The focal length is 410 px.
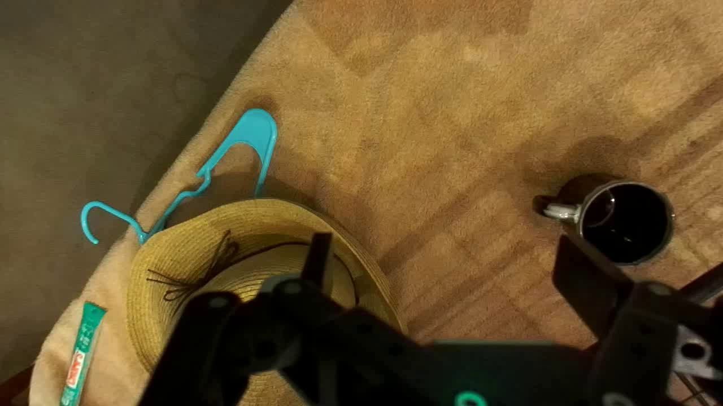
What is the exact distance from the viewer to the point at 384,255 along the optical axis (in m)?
0.451

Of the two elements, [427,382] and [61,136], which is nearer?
[427,382]

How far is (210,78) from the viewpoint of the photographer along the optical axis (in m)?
1.170

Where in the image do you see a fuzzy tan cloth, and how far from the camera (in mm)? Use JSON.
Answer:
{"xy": [452, 129], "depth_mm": 411}

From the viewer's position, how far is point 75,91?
1239 mm

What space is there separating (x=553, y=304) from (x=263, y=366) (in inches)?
15.71

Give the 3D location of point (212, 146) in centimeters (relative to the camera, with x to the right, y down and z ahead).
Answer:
(-16.1, -6.1, 43.5)

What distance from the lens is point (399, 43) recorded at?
1.310 ft

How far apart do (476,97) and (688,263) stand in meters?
0.267

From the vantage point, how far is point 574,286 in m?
0.146

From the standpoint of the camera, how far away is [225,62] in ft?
3.781

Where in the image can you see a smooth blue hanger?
[254, 129]

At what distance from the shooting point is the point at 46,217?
1.355 metres

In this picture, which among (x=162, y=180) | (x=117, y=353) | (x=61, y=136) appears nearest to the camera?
(x=162, y=180)

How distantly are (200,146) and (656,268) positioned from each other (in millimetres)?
481

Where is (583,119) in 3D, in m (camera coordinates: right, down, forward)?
(0.206, -0.081, 0.392)

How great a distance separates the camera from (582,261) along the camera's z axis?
14.0 cm

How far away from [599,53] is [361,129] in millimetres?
230
